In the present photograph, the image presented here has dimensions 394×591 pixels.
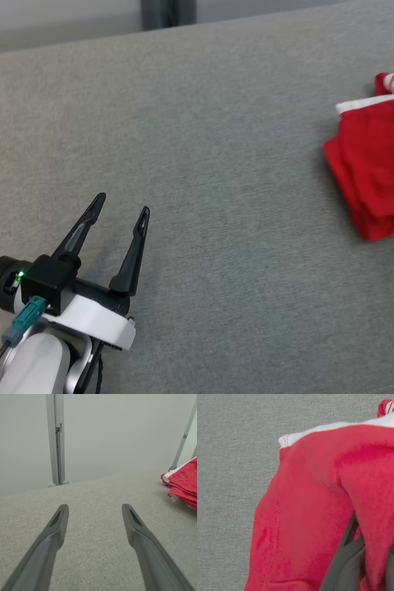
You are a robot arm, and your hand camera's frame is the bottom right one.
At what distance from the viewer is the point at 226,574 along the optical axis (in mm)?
245

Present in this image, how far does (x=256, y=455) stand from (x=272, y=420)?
5.1cm

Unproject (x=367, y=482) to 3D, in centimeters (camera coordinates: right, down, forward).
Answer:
(2.3, -0.3, 7.2)

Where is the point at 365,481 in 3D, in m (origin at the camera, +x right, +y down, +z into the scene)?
(0.022, -0.003, 0.073)

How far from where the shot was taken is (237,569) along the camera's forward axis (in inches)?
9.49

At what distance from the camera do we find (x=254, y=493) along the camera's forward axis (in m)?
0.262

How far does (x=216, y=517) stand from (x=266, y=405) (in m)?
0.149

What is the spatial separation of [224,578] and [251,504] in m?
0.071

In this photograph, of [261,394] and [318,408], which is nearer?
[318,408]

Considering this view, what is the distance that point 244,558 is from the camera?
0.241 m

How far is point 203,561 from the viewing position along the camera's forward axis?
0.852 ft

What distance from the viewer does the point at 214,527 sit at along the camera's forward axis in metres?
0.268

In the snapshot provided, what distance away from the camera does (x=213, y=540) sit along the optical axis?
26.3 cm

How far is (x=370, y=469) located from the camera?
7.3 cm

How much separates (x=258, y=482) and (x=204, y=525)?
0.224 feet

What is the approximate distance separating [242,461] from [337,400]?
132mm

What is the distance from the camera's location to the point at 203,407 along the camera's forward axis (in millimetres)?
358

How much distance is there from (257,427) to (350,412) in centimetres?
11.7

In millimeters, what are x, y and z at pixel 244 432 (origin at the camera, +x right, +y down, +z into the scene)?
(-60, -73, 304)
